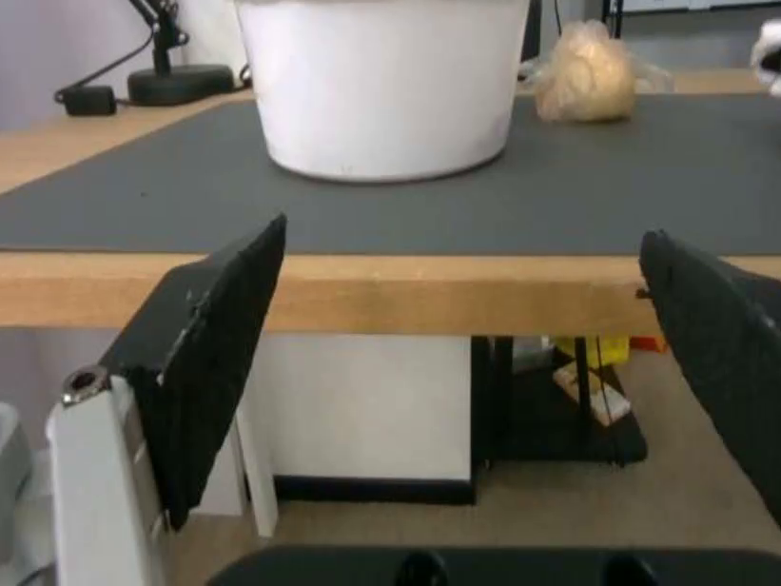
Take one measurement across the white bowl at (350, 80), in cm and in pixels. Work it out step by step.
Physical span ≈ 18.4 cm
Edge pixels: (254, 85), (517, 73)
Span in the image = sqrt((517 - 254)^2 + (85 - 73)^2) = 263 px
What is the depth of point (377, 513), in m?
1.109
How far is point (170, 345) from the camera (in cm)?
8.0
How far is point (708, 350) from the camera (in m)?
0.101
